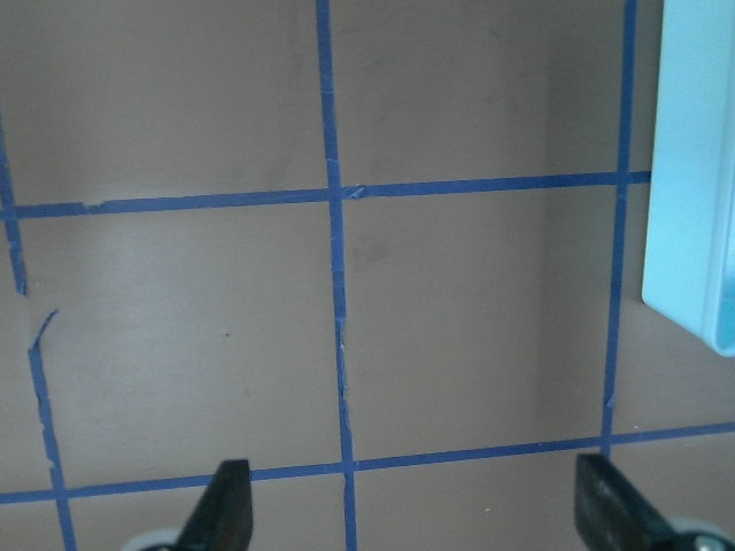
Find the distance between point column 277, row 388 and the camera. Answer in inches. 17.8 inches
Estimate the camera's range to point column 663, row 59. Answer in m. 0.423 metres
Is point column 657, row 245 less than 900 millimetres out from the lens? yes
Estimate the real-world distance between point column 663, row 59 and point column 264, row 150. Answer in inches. 12.8 inches
